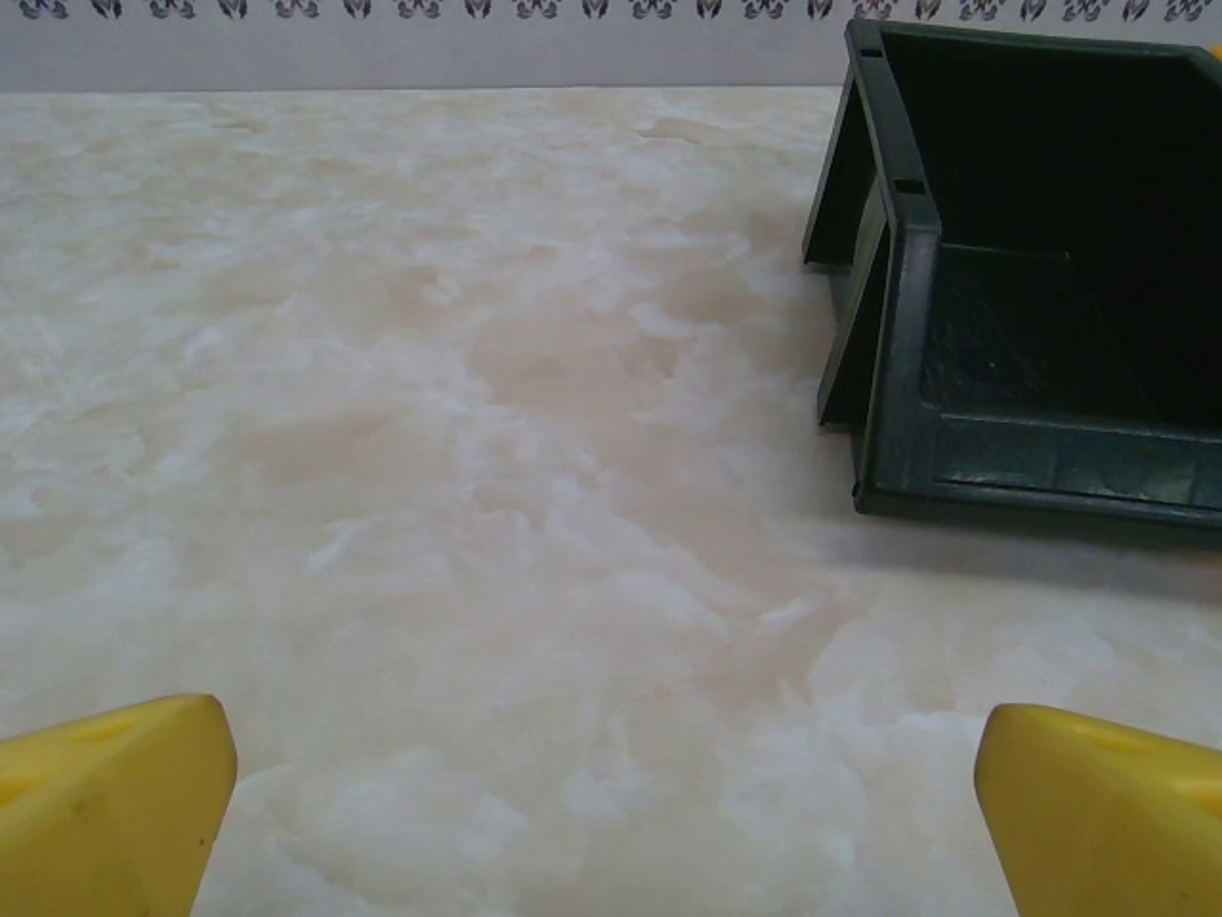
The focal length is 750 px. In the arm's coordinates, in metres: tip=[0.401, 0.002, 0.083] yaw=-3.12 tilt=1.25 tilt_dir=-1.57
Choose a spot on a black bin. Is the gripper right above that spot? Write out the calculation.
Black bin: pixel (1032, 287)
Where the gripper would land: (582, 903)
Gap right in the picture ≈ 0.166 m
Gap up in the picture ≈ 0.208 m
Picture right, in the arm's axes = (cos(yaw), sin(yaw)) = (cos(-3.12), sin(-3.12)) = (-1.000, -0.022)
Picture up, in the arm's axes = (-sin(yaw), cos(yaw)) = (0.022, -1.000)
Move = gap right × picture right + gap up × picture up = 0.166 × (-1.000, -0.022) + 0.208 × (0.022, -1.000) = (-0.161, -0.212) m
Target = tip + move = (0.401, 0.002) + (-0.161, -0.212) = (0.240, -0.210) m
Length of the move = √((-0.161)² + (-0.212)²) = 0.266 m
Lined up (within 0.02 m)? 0.266 ≥ 0.02, so no
